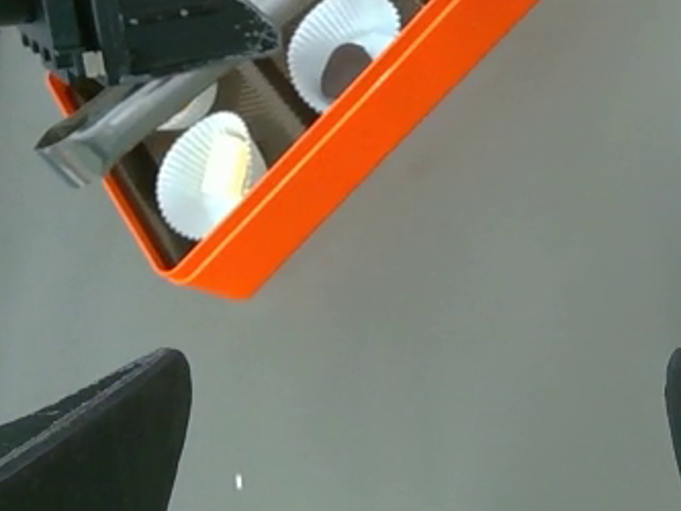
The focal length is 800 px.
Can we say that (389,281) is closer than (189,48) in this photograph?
No

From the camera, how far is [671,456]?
0.333 metres

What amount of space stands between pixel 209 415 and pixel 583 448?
0.222 meters

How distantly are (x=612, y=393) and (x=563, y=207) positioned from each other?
0.095m

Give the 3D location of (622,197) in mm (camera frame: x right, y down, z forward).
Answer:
(136, -28, 372)

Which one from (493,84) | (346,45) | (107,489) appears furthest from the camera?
(346,45)

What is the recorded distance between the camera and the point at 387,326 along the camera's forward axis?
1.397 feet

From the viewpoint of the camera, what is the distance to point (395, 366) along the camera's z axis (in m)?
0.418

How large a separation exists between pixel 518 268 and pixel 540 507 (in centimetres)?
11.5

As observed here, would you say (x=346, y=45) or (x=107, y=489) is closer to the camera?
(x=107, y=489)

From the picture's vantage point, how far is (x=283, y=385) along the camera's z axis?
45.3 cm

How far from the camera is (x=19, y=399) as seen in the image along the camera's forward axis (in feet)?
1.859

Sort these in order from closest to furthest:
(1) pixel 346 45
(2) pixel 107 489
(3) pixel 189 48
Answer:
1. (2) pixel 107 489
2. (3) pixel 189 48
3. (1) pixel 346 45

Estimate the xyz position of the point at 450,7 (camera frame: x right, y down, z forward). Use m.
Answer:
(0.055, -0.123, 0.392)

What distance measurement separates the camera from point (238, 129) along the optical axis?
0.478 m

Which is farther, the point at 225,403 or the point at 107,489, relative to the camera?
the point at 225,403

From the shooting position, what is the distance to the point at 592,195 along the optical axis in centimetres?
38.1

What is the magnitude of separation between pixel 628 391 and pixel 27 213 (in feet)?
1.477

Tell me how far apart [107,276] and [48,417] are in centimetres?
45.2

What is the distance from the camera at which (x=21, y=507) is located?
0.310ft

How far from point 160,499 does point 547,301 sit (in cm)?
27.6

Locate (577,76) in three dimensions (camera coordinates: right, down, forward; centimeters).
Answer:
(12.2, -9.2, 40.1)

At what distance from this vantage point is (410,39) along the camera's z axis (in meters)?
0.396
